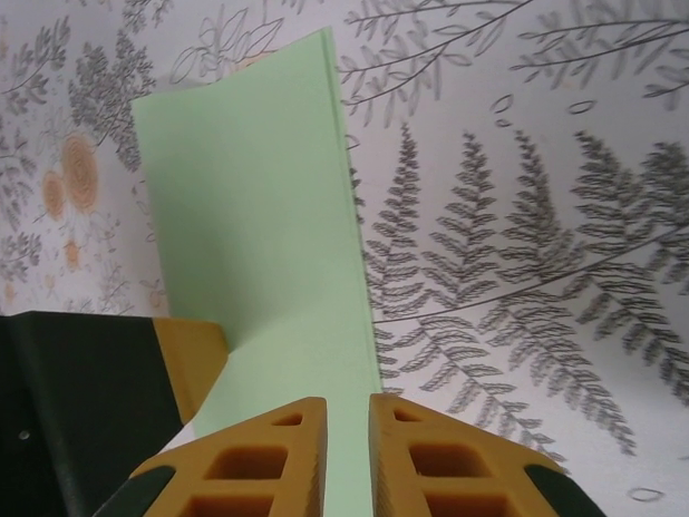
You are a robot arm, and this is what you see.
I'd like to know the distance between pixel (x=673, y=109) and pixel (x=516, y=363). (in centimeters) 6.5 centimeters
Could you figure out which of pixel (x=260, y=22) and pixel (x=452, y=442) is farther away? pixel (x=260, y=22)
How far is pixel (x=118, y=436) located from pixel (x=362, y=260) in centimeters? 8.7 centimeters
